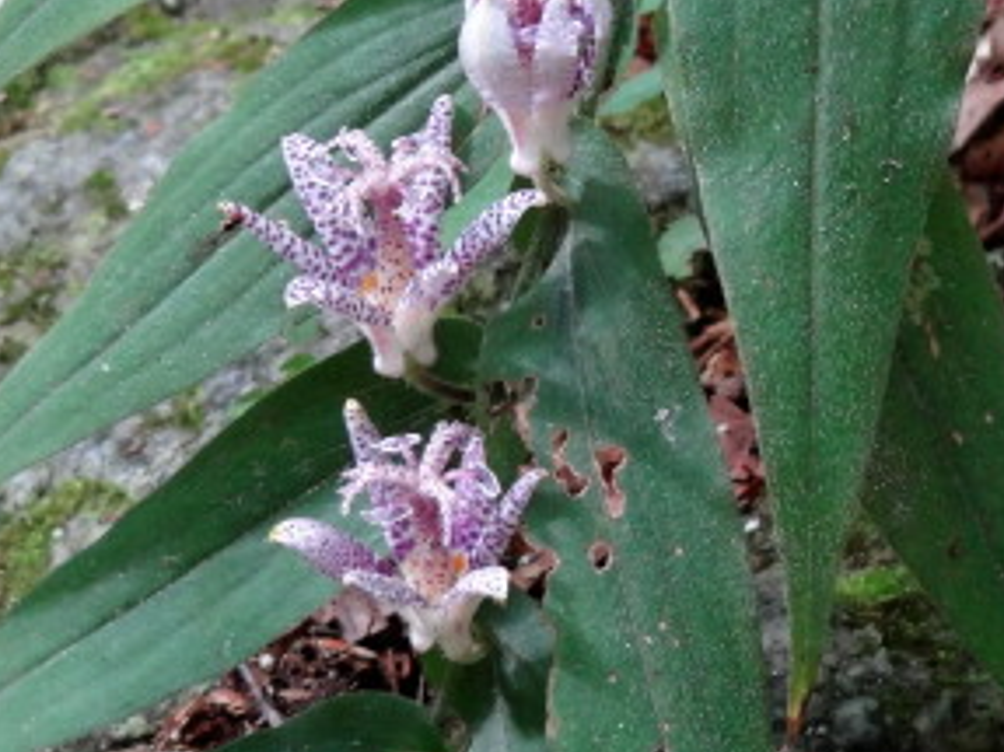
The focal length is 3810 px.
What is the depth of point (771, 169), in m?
0.421
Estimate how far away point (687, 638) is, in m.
0.458
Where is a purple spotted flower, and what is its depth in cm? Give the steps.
Position in the image: (383, 232)
Opposite edges: (285, 152), (453, 295)
Size in the image = sqrt((453 - 285)^2 + (295 - 152)^2) = 221 px
Real size ≈ 2.7 cm
Depth = focal length * real size / size in the image = 3810 * 2.7 / 221 = 46.5 cm
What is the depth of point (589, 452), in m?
0.468
